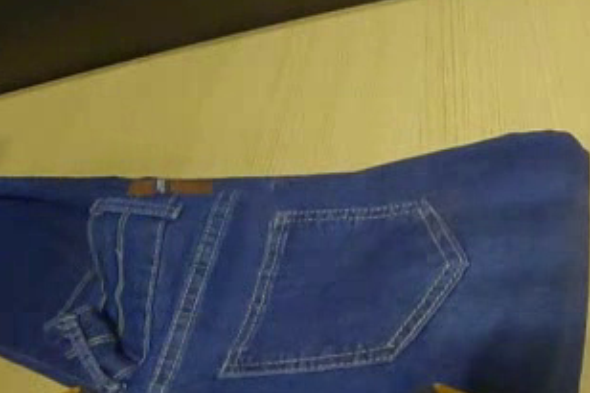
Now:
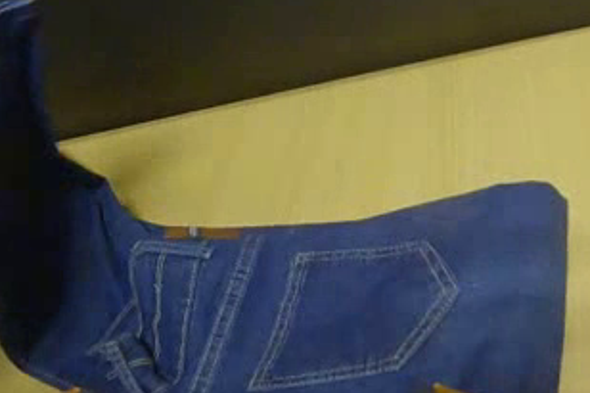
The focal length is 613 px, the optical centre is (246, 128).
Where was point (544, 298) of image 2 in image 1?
[563, 270]
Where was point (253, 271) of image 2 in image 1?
[226, 234]
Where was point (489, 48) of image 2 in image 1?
out of view
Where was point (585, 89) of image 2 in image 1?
out of view
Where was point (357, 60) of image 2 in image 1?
out of view
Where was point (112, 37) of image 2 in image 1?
out of view
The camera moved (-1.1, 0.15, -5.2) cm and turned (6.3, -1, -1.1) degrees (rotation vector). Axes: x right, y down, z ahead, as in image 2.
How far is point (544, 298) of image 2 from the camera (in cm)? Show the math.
In image 1: (563, 270)
Lens distortion: too large to triangulate
Depth ~ 28.3 cm
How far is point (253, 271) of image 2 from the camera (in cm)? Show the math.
In image 1: (226, 234)
Lens distortion: too large to triangulate
Depth ~ 39.5 cm
